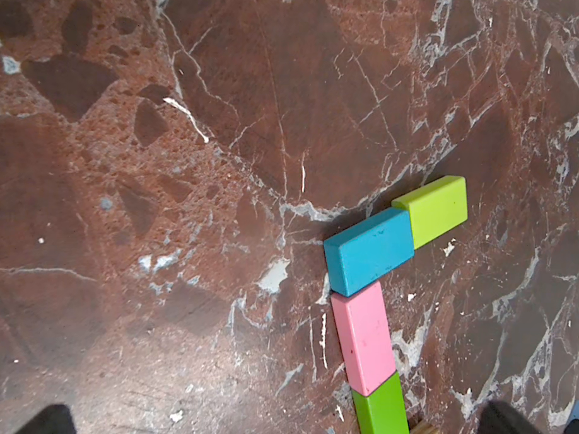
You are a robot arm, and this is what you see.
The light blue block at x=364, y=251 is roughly 1.3 inches across.
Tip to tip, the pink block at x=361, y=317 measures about 2.4 inches.
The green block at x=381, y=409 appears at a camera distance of 10.4 inches.
